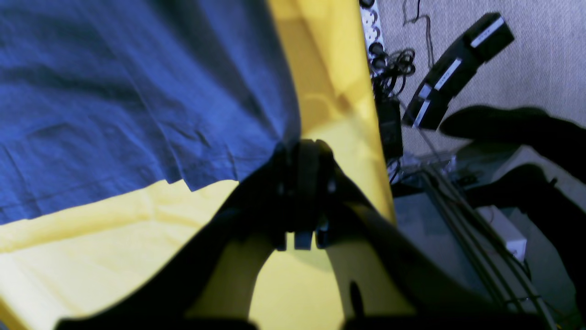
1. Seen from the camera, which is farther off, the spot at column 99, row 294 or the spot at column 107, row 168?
spot at column 99, row 294
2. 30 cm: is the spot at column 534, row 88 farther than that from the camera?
Yes.
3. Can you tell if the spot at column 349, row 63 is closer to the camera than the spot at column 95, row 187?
Yes.
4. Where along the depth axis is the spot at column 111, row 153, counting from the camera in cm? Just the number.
17.2
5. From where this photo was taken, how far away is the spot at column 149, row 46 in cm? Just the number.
13.6
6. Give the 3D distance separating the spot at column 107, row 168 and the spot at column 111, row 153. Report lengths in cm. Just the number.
1.8
